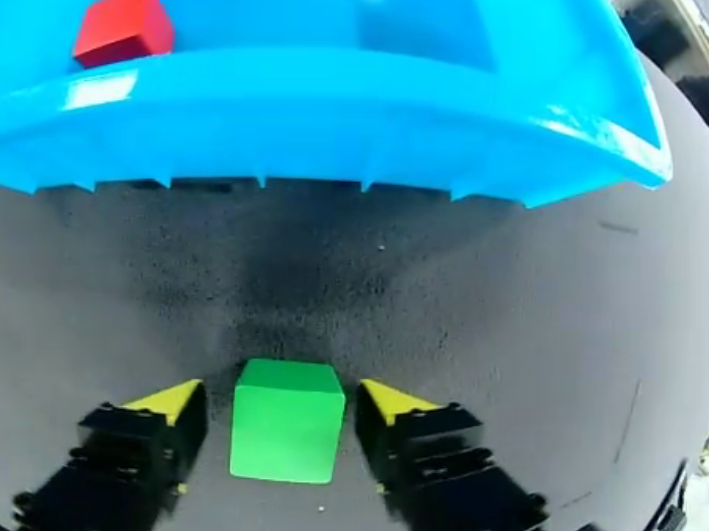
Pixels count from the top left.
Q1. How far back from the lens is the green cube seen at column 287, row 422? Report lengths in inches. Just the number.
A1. 3.1

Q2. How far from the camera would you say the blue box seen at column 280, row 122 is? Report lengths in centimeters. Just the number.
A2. 6.0

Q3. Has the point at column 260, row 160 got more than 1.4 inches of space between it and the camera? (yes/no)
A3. yes

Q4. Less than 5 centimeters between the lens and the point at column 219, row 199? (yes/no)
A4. no

